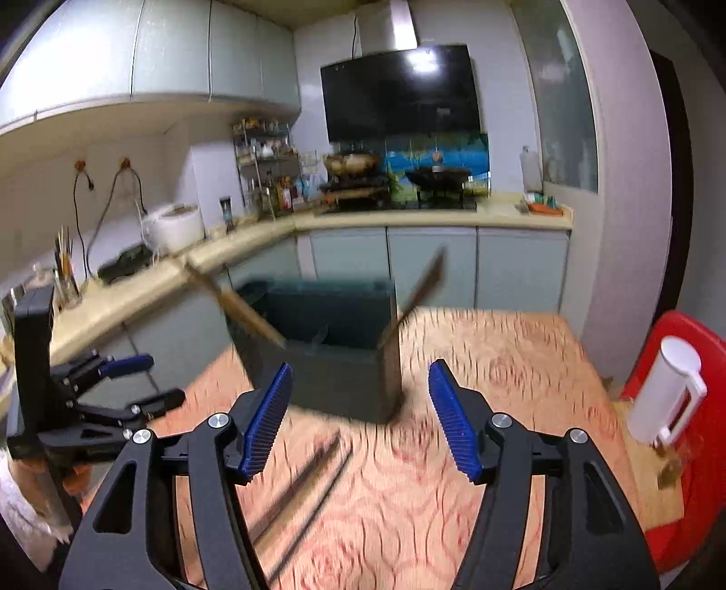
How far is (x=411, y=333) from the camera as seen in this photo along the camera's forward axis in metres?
0.495

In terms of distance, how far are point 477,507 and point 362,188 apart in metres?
1.228

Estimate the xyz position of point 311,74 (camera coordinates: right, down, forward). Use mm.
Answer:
(-320, -1444, 1356)

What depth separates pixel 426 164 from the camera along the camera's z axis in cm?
142.4

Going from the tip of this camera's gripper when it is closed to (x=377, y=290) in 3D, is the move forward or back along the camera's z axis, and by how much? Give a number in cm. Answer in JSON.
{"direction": "forward", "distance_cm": 15.5}

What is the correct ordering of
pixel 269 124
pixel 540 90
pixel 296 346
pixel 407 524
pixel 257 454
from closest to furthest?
pixel 257 454, pixel 407 524, pixel 296 346, pixel 540 90, pixel 269 124

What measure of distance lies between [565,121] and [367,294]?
1.126 metres

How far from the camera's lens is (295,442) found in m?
0.305

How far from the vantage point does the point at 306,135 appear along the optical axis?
5.138 ft

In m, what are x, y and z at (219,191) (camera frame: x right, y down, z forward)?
(-0.730, -0.553, 1.244)

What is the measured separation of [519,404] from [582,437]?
0.298m

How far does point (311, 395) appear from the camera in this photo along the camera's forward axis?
328mm

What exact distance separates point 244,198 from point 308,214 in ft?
1.383

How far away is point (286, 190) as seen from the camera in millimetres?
1509

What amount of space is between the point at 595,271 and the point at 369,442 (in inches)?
32.52

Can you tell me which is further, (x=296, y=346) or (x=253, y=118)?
(x=253, y=118)

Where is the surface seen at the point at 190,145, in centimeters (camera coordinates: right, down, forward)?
(-82.2, -74.1, 102.0)

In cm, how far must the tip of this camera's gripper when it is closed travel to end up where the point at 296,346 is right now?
18.4

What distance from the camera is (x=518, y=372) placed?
14.07 inches

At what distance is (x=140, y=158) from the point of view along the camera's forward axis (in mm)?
965

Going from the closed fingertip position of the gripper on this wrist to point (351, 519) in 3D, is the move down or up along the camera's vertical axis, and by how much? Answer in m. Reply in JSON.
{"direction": "down", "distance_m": 0.177}

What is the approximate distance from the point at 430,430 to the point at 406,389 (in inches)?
3.11

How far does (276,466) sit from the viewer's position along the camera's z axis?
0.893 feet

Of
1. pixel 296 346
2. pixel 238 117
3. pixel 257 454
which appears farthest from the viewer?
pixel 238 117

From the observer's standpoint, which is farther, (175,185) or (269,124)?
(269,124)

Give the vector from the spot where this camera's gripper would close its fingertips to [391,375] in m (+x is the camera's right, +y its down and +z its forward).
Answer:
(0.034, 0.050, 0.176)

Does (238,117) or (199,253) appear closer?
(199,253)
